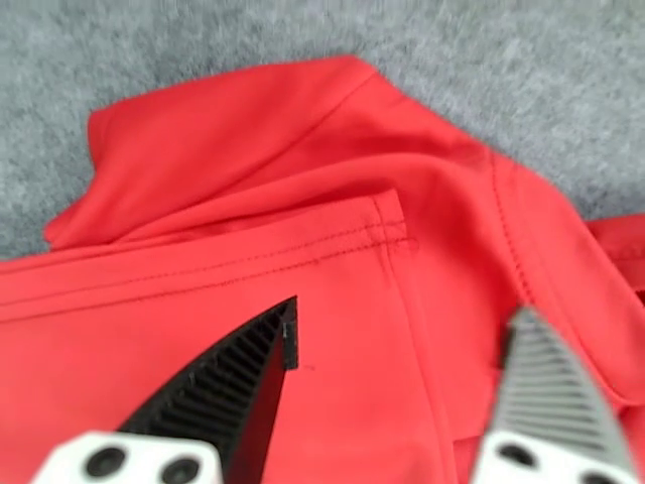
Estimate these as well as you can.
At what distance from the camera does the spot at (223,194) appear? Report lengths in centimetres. ~16.9 centimetres.
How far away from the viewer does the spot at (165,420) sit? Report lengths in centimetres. ~8.2 centimetres.
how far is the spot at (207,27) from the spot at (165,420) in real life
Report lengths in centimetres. ~14.1 centimetres.
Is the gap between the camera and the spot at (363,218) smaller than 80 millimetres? No.
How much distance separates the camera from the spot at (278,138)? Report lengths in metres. ~0.165 metres.
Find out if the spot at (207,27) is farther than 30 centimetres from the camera No.
